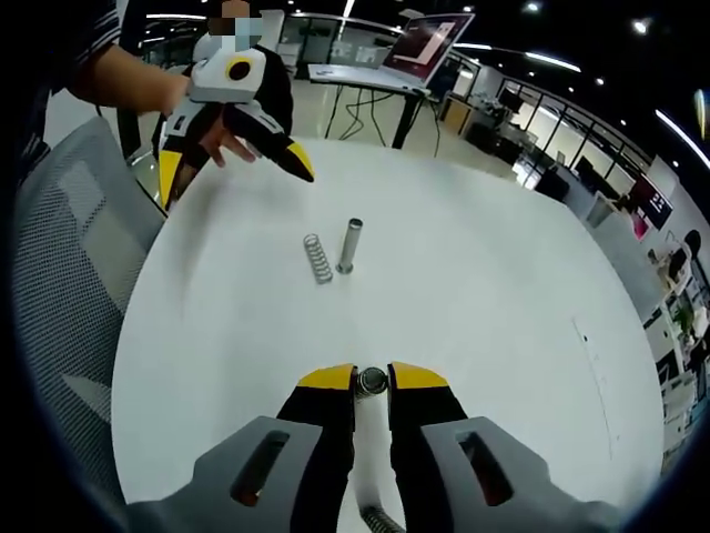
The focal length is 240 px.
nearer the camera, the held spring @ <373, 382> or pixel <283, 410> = Pixel <283, 410>
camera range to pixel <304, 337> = 0.172 metres
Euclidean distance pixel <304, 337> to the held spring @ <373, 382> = 0.077 metres
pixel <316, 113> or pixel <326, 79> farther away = Pixel <316, 113>
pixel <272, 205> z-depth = 0.268 metres
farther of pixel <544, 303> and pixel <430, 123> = Pixel <430, 123>
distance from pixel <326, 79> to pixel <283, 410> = 0.499 metres
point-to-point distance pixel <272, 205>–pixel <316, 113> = 3.329 metres
